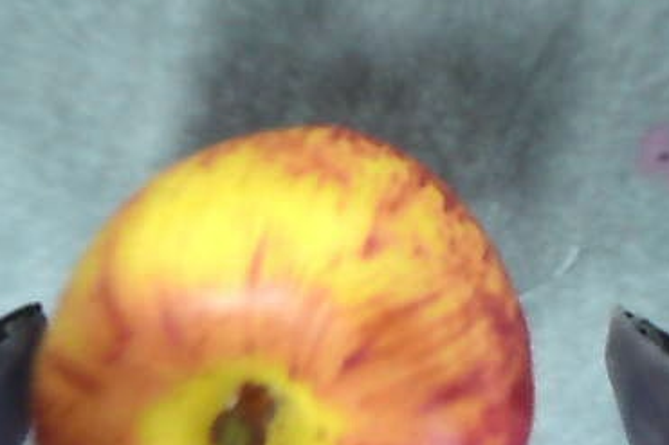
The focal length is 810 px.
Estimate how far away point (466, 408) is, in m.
0.101
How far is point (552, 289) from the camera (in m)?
0.163
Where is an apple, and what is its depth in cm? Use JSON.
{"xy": [285, 354], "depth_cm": 10.1}
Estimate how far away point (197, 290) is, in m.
0.102
